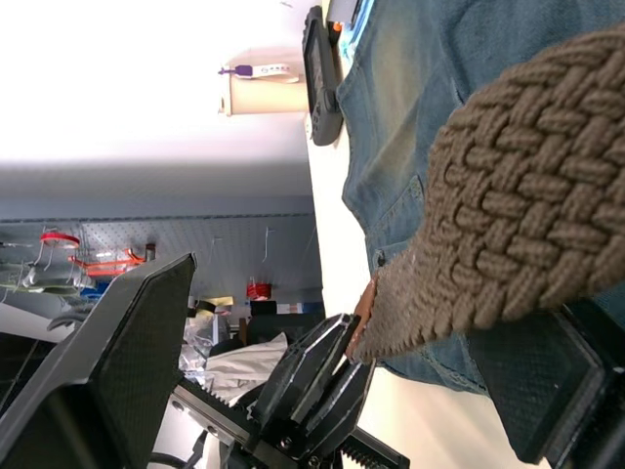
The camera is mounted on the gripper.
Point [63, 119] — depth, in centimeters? Maybe 81.4 centimeters.
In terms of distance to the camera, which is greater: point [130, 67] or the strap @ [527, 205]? Point [130, 67] is further away.
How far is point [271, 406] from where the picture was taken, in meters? 0.141 meters.
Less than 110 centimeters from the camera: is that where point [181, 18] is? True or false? True.
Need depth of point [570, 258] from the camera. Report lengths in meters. Depth: 0.050 meters.
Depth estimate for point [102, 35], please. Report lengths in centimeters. Depth: 64.3 centimeters.
